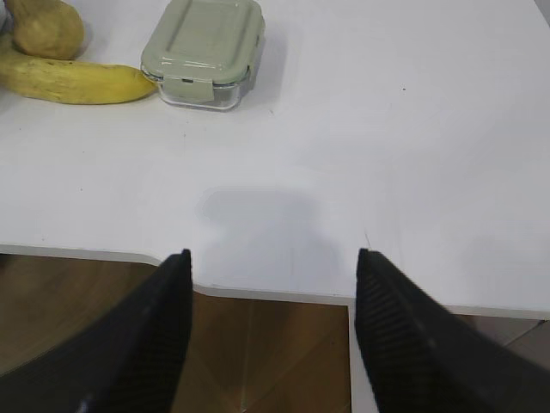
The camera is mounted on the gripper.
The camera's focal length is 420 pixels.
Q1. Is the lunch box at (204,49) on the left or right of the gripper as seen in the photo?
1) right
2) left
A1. 2

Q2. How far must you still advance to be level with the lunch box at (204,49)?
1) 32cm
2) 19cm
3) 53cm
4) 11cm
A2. 1

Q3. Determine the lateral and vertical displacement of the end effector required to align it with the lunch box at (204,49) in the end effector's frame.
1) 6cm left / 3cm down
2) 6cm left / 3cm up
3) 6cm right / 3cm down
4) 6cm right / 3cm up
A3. 2

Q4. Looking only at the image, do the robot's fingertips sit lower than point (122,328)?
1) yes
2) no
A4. 2

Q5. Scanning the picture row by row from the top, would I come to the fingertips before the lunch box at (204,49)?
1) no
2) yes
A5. 1

